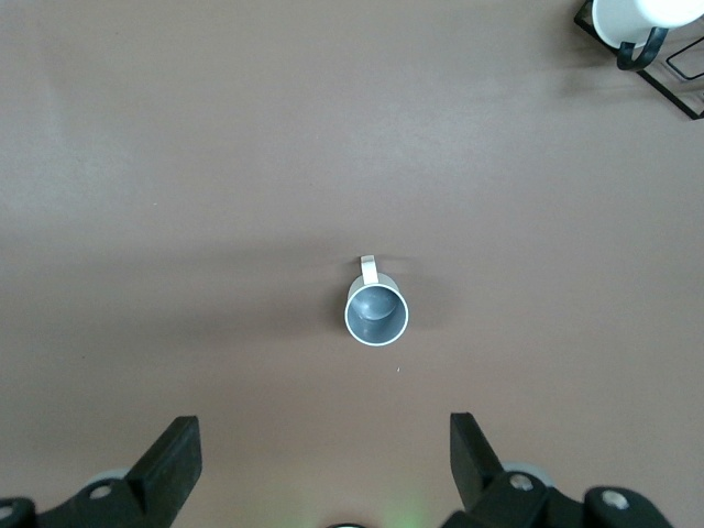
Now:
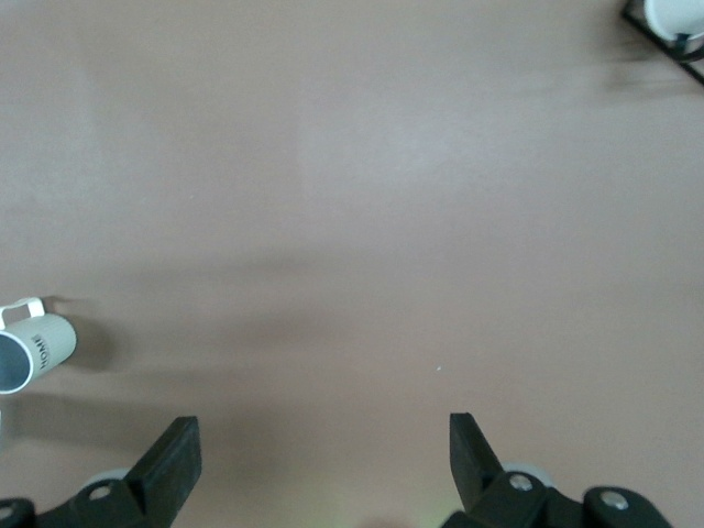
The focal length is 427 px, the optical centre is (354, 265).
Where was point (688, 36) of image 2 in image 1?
[632, 45]
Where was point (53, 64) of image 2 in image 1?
[19, 76]
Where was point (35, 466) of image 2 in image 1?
[15, 460]
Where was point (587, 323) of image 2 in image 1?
[546, 327]
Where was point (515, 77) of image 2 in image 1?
[469, 84]
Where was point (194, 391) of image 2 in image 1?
[162, 389]
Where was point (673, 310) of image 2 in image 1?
[632, 314]
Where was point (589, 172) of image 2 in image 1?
[545, 177]
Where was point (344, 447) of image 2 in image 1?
[308, 445]
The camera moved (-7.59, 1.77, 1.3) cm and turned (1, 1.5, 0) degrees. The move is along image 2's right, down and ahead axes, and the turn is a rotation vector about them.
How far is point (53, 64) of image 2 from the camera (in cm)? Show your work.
In image 1: (19, 76)
Lens distortion: small
Corrected for the turn = (19, 76) rotated by (-1, -1.5, 0) degrees = (3, 81)
Shift in x = 3 − 53 = -50 px
Pixels from centre = 3 − 354 = -351 px
Depth = (focal length × move right − pixels from centre × move ahead) / shift = (427 × (-7.59) − (-351) × 1.3) / (-50) = (-3240.93 − (-456.3)) / (-50) = -2784.63 / (-50) = 55.7 cm
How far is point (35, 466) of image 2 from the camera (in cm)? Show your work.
In image 1: (15, 460)
Lens distortion: small
Corrected for the turn = (15, 460) rotated by (-1, -1.5, 0) degrees = (-7, 473)
Shift in x = -7 − 35 = -42 px
Pixels from centre = -7 − 354 = -361 px
Depth = (focal length × move right − pixels from centre × move ahead) / shift = (427 × (-7.59) − (-361) × 1.3) / (-42) = (-3240.93 − (-469.3)) / (-42) = -2771.63 / (-42) = 66.0 cm
